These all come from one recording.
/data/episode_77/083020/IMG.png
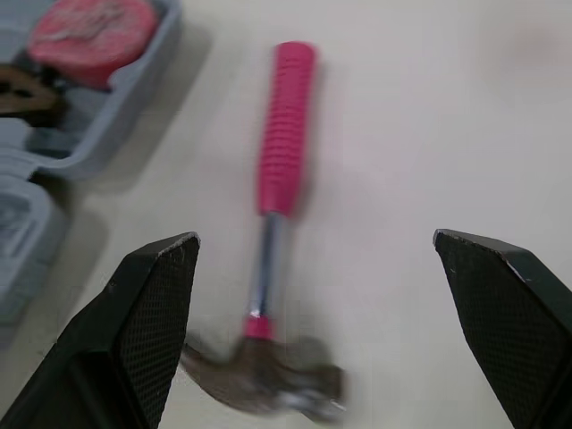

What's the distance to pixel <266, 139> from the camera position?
17.2cm
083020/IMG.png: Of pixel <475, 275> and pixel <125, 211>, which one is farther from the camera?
pixel <125, 211>
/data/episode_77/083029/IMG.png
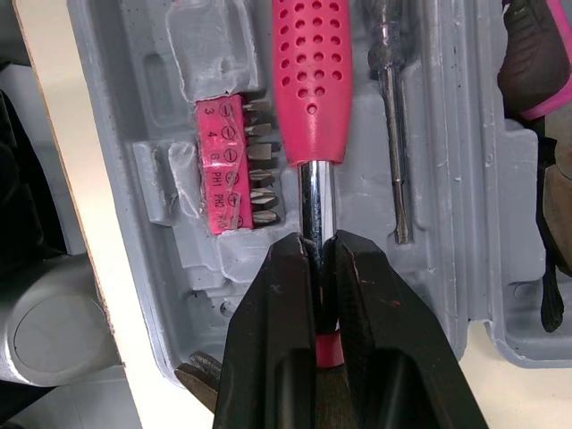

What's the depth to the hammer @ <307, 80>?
9.2cm
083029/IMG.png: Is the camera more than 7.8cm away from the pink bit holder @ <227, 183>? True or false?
true
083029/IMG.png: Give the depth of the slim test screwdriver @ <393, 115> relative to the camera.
11.7cm
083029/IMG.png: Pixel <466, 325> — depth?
12.3cm
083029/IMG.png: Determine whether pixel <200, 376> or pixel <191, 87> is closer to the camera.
pixel <200, 376>
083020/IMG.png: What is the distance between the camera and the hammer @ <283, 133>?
17.3cm
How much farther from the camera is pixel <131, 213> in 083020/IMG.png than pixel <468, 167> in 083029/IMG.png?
4.2cm
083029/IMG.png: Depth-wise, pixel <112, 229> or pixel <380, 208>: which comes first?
pixel <380, 208>
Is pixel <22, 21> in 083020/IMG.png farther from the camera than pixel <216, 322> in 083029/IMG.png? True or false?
true
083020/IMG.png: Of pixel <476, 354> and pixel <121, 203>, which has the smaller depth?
pixel <476, 354>
